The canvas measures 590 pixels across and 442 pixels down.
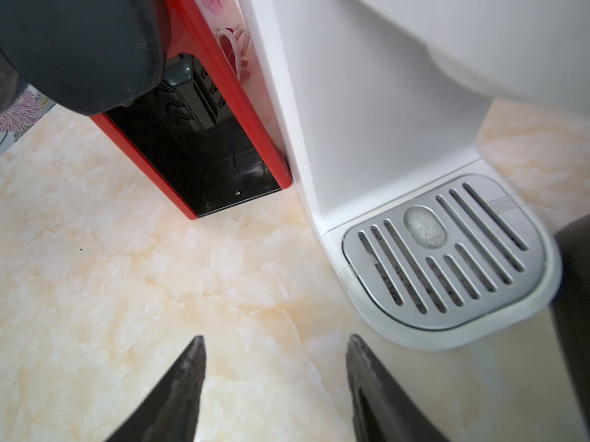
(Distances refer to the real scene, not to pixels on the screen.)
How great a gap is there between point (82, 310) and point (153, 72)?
0.237 metres

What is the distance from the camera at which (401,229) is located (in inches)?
6.53

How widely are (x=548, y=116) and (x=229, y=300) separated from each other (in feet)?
0.917

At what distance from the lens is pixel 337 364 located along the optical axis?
16.3cm

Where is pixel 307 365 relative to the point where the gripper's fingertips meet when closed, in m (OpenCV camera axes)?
(0.015, 0.041, 0.070)

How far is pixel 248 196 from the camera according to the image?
0.753 ft

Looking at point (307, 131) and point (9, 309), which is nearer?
point (307, 131)

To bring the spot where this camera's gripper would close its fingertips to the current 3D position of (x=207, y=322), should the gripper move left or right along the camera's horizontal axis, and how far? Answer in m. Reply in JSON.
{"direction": "left", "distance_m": 0.062}

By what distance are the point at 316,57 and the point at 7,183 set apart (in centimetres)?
52.9

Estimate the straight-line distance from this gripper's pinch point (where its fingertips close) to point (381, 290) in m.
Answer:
0.082

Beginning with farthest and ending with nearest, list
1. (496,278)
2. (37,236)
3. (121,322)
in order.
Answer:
1. (37,236)
2. (121,322)
3. (496,278)

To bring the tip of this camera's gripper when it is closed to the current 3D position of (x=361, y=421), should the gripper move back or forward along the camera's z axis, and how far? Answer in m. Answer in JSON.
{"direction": "back", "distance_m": 0.018}

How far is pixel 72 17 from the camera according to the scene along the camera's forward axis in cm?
8.0

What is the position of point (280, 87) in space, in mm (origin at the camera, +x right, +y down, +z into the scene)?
(-6, -49, 95)

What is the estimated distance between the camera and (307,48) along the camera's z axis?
85 millimetres

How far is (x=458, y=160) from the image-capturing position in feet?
0.576

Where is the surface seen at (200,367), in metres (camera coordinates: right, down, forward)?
(-0.039, 0.055, 0.098)

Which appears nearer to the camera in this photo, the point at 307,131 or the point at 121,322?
the point at 307,131

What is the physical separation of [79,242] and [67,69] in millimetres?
242

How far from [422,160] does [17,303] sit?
1.338 ft

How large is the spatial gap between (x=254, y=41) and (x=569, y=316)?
0.201m

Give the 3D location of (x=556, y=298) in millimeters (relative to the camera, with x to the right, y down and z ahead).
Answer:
(143, 40, 151)

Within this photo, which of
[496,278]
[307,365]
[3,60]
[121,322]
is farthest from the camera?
[121,322]

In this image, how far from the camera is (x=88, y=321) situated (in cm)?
21.6

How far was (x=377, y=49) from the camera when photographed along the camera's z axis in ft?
0.312

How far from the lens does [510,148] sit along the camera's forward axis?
199 mm
